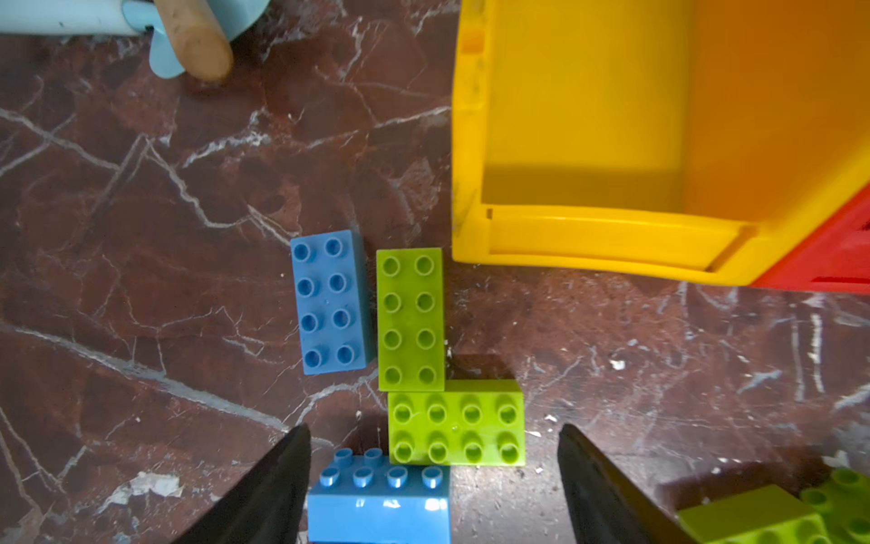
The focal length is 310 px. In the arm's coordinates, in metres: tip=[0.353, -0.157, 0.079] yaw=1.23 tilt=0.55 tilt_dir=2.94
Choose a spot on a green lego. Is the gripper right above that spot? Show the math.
Green lego: at (456, 422)
Where the gripper would land: (439, 394)
Error right in the image ≈ 0.007 m
Error up in the image ≈ -0.011 m
Image right, in the arm's axes = (cos(yaw), sin(yaw)) = (cos(1.23), sin(1.23)) = (0.334, 0.942)
Image up, in the arm's axes = (-sin(yaw), cos(yaw)) = (-0.942, 0.334)
Move = error right × image right + error up × image up = 0.007 × (0.334, 0.942) + (-0.011) × (-0.942, 0.334) = (0.013, 0.003) m
New position = tip + move = (0.353, -0.157) + (0.013, 0.003) = (0.366, -0.154) m
Length of the move = √(0.013² + 0.003²) = 0.013 m
Lined up (within 0.02 m)? 0.013 < 0.02, so yes
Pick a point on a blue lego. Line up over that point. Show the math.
Blue lego: at (379, 499)
Where the gripper would land: (439, 394)
Error right in the image ≈ -0.027 m
Error up in the image ≈ -0.039 m
Image right, in the arm's axes = (cos(yaw), sin(yaw)) = (cos(1.23), sin(1.23)) = (0.334, 0.942)
Image up, in the arm's axes = (-sin(yaw), cos(yaw)) = (-0.942, 0.334)
Move = error right × image right + error up × image up = -0.027 × (0.334, 0.942) + (-0.039) × (-0.942, 0.334) = (0.028, -0.038) m
New position = tip + move = (0.353, -0.157) + (0.028, -0.038) = (0.381, -0.195) m
Length of the move = √(0.028² + (-0.038)²) = 0.047 m
Already lined up (within 0.02 m)? 0.047 ≥ 0.02, so no
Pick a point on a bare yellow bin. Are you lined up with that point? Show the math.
Bare yellow bin: at (588, 141)
Where the gripper would land: (439, 394)
Error right in the image ≈ 0.077 m
Error up in the image ≈ 0.118 m
Image right, in the arm's axes = (cos(yaw), sin(yaw)) = (cos(1.23), sin(1.23)) = (0.334, 0.942)
Image up, in the arm's axes = (-sin(yaw), cos(yaw)) = (-0.942, 0.334)
Move = error right × image right + error up × image up = 0.077 × (0.334, 0.942) + 0.118 × (-0.942, 0.334) = (-0.085, 0.112) m
New position = tip + move = (0.353, -0.157) + (-0.085, 0.112) = (0.268, -0.045) m
Length of the move = √((-0.085)² + 0.112²) = 0.141 m
Lined up (within 0.02 m)? 0.141 ≥ 0.02, so no
